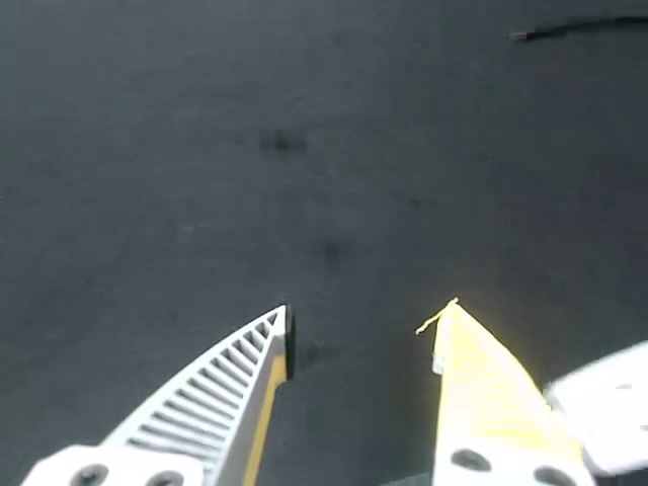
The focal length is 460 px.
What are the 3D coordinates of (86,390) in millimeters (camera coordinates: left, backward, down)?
(90, -185, 61)

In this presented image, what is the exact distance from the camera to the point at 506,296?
176 mm

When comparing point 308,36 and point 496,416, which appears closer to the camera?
point 496,416

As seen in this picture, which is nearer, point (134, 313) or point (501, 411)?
point (501, 411)

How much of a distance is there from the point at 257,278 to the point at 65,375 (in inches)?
3.44

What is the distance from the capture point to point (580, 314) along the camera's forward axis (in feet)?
0.555

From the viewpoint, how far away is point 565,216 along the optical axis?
0.187 metres

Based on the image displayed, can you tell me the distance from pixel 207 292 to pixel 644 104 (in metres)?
0.208

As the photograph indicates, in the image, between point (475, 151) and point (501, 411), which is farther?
point (475, 151)

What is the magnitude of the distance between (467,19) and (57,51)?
24.1 cm

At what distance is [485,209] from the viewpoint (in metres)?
0.193

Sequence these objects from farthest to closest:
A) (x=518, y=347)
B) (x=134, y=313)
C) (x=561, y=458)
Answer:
1. (x=134, y=313)
2. (x=518, y=347)
3. (x=561, y=458)

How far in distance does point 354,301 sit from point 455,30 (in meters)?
0.155

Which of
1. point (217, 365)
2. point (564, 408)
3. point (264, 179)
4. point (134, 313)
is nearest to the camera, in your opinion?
point (217, 365)

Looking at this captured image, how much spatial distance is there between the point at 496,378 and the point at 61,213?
213 millimetres

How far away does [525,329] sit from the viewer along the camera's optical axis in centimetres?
17.0

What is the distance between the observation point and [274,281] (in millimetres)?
193

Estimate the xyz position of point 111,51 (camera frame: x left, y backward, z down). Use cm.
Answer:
(11.9, -27.6, -11.0)

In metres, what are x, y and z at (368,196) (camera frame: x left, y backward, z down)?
(-0.025, -0.205, -0.018)

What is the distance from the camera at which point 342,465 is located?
0.159m

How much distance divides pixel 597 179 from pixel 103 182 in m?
0.226

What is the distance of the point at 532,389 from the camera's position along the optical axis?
9.0 centimetres

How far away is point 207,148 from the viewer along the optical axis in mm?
231
